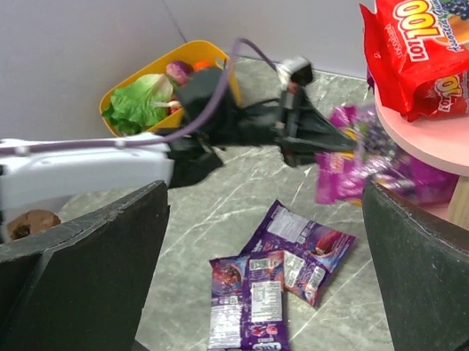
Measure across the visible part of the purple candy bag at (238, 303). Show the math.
Physical size ≈ 11.9 cm
Edges: (211, 303), (282, 303)
Size in the image = 282 − 211 = 71 px
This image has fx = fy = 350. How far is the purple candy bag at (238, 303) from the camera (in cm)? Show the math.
Depth = focal length × physical size / size in the image = 350 × 11.9 / 71 = 58.7 cm
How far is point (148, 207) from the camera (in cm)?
12.5
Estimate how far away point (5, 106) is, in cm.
69.3
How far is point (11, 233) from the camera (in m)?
0.65
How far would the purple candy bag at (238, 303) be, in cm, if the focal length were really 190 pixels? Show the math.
Depth = focal length × physical size / size in the image = 190 × 11.9 / 71 = 31.8 cm
